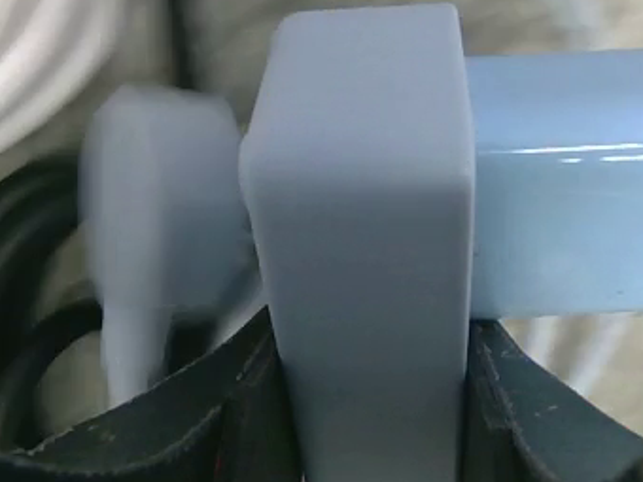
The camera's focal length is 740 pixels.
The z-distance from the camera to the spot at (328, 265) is 9.1 cm.
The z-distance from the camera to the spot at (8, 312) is 14.6 cm.
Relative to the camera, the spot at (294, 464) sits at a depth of 12.9 cm.
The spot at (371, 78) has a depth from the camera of 9.3 cm.
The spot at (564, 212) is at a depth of 10.4 cm.
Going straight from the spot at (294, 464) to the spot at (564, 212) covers 6.3 cm.
